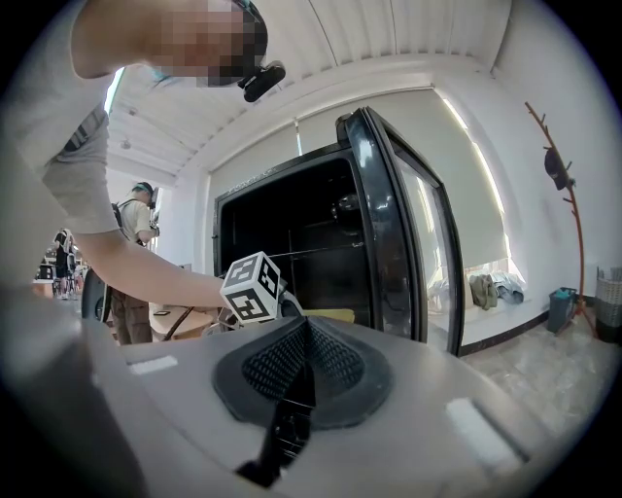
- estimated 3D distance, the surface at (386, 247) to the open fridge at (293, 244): 0.48 metres
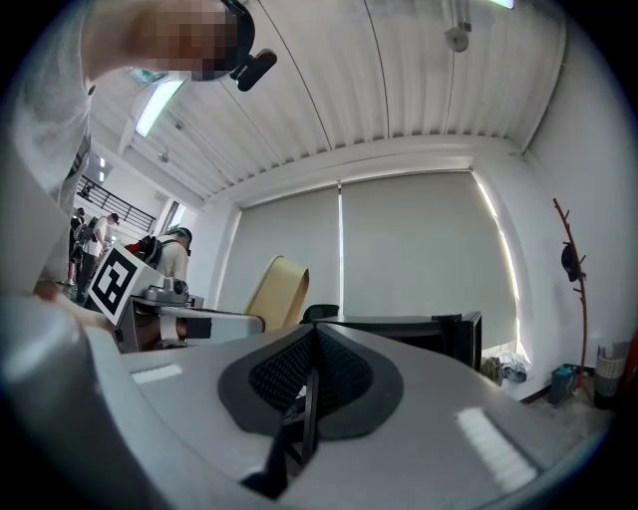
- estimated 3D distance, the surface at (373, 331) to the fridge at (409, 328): 0.09 metres
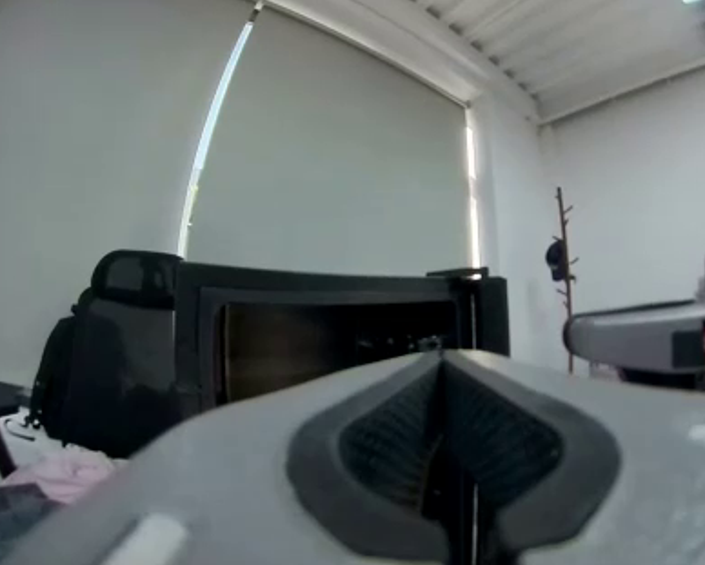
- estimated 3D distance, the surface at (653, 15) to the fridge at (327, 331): 2.97 metres
